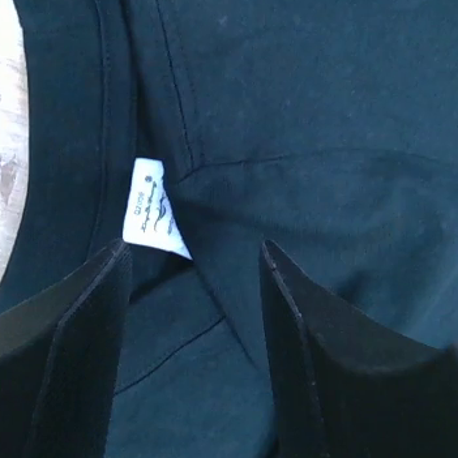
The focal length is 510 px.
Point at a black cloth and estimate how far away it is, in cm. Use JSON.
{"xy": [368, 82], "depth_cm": 17.5}
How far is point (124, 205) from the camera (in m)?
0.167
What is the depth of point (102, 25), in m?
0.155
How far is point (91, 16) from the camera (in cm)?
15.4
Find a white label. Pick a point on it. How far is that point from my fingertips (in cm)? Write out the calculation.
Where the fingertips would meet: pixel (191, 252), depth: about 14.9 cm
White label: pixel (150, 226), depth: about 16.9 cm
Ahead = object depth - fingertip depth = 16.9 - 14.9 = 2.0 cm
Right of the fingertips: about -1.4 cm
Down from the fingertips: about -0.6 cm
Straight-line distance = sqrt(ahead^2 + right^2 + down^2) = sqrt(2.0^2 + (-1.4)^2 + (-0.6)^2) = 2.5 cm
